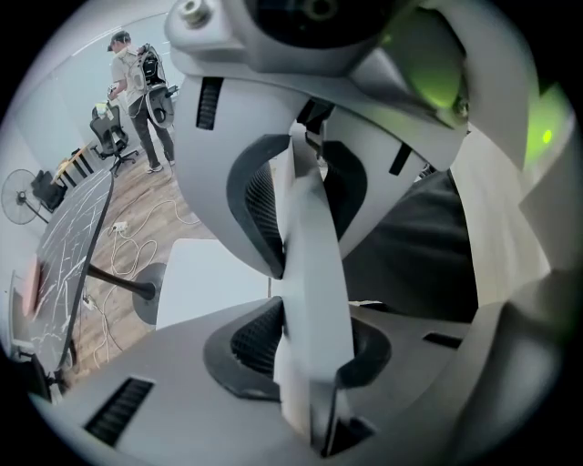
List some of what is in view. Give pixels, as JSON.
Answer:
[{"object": "thin white back panel", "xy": [310, 272]}]

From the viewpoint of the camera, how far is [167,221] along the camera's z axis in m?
0.925

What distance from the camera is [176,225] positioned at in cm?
92.3

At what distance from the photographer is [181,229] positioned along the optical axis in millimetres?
911

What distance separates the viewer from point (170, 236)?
2.868ft
